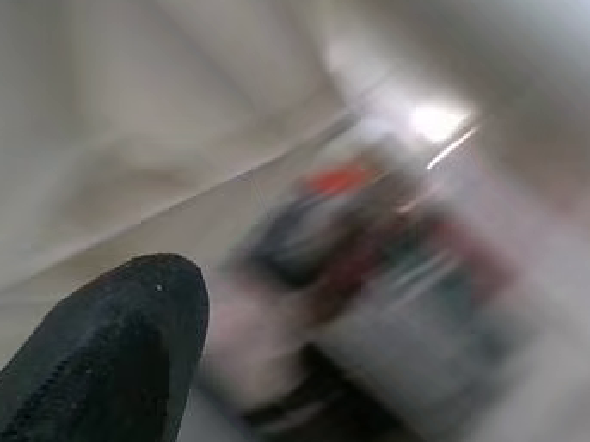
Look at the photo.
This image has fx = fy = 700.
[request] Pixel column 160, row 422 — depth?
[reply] Roughly 84 millimeters from the viewpoint.
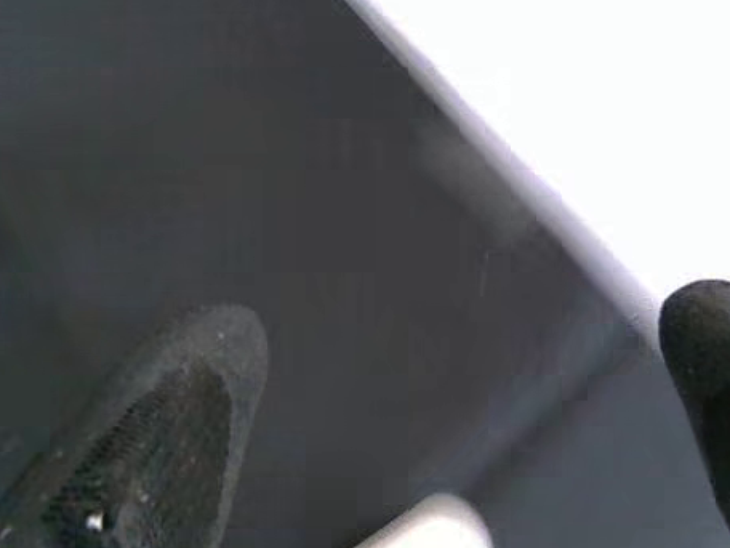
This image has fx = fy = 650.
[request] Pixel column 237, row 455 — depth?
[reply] Roughly 91 millimeters from the viewpoint.
